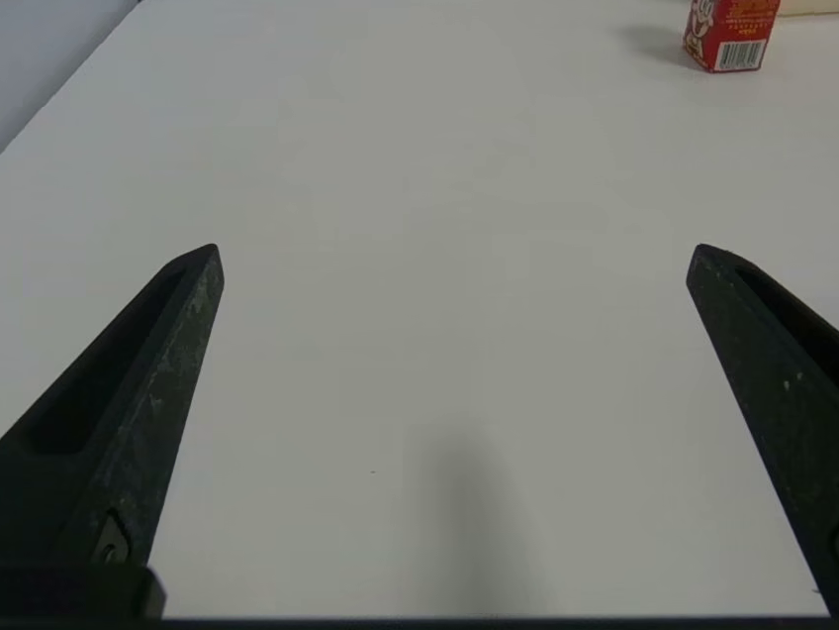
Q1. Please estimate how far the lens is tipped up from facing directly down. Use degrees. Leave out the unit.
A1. 45

